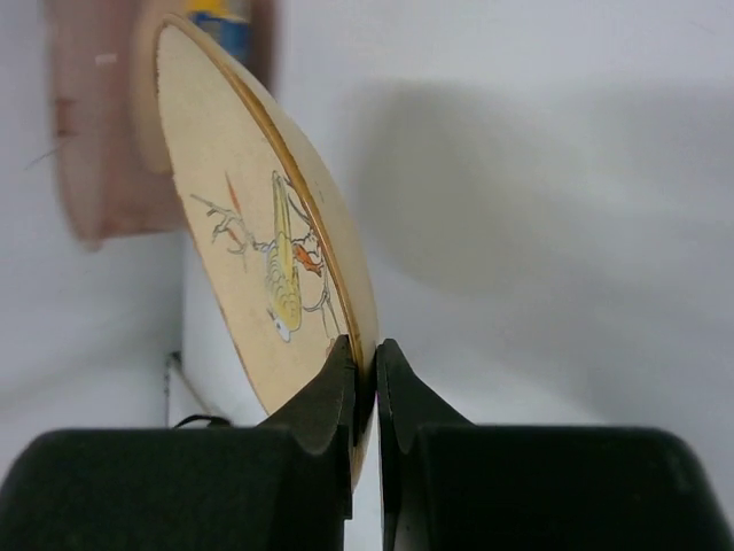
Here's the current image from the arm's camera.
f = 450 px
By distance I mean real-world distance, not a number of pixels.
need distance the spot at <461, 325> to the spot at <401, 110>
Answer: ~157 mm
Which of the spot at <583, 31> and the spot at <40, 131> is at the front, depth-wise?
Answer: the spot at <583, 31>
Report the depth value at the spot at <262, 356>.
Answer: ~236 mm
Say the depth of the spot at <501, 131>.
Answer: ~260 mm
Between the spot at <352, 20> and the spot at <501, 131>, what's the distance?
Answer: ~176 mm
